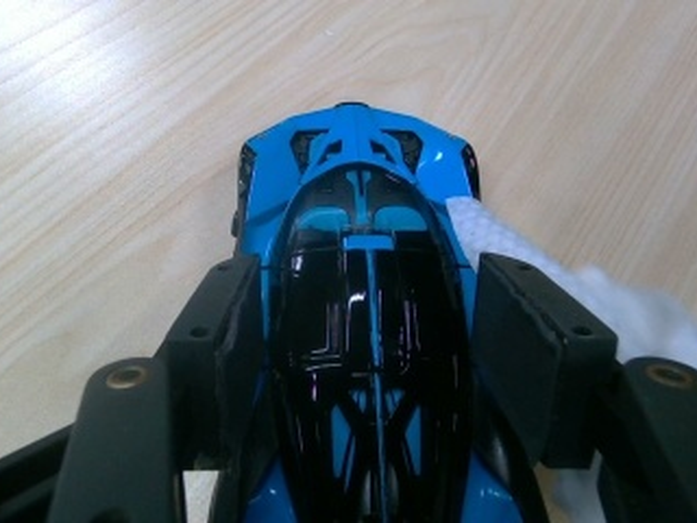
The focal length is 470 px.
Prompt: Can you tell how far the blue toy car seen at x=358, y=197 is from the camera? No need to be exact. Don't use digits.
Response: Thirteen centimetres

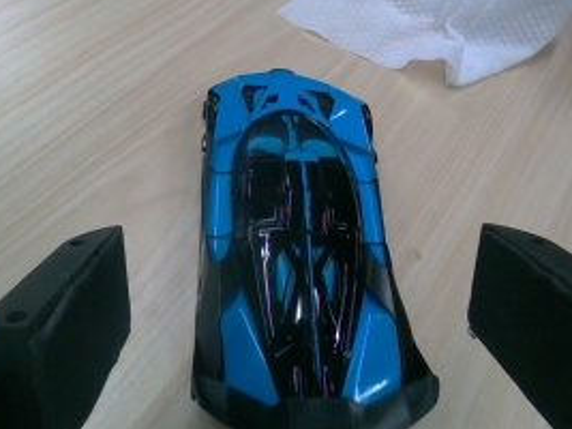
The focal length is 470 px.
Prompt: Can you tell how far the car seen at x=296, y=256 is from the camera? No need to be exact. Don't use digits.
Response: Fourteen centimetres

